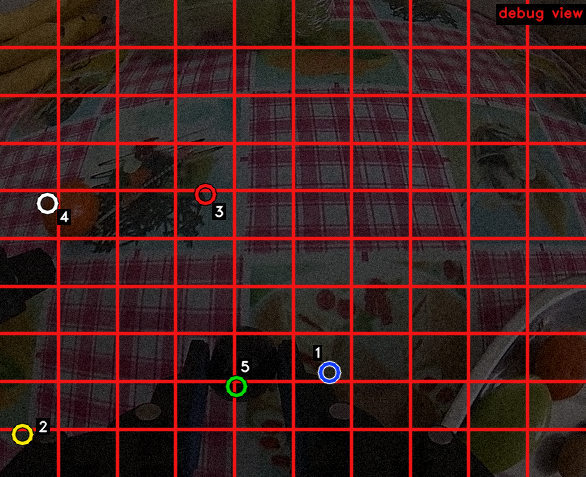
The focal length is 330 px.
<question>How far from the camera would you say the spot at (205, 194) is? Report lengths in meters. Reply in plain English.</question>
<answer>I'd estimate 0.184 m.</answer>
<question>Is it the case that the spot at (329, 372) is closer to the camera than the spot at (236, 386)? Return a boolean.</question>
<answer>false</answer>
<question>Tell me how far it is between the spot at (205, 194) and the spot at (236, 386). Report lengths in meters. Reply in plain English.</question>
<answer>roughly 0.116 m</answer>
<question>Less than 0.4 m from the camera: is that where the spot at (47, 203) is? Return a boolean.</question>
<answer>true</answer>
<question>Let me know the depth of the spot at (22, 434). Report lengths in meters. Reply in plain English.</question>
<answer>Depth: 0.120 m.</answer>
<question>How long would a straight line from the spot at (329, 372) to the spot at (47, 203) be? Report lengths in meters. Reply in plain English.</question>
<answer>Around 0.180 m.</answer>
